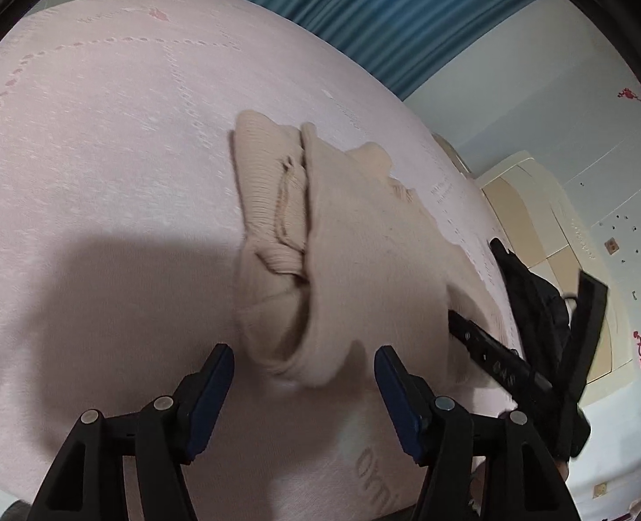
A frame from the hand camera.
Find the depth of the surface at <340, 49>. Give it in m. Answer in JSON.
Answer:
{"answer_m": 1.591}
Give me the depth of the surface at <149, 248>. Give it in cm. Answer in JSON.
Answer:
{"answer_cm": 11.7}
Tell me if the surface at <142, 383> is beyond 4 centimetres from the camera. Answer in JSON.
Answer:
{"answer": true}
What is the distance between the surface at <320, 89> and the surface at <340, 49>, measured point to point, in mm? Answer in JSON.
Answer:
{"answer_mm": 1726}
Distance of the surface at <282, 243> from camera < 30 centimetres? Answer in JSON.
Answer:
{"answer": true}
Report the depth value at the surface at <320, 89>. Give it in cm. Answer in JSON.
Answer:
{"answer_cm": 44.1}
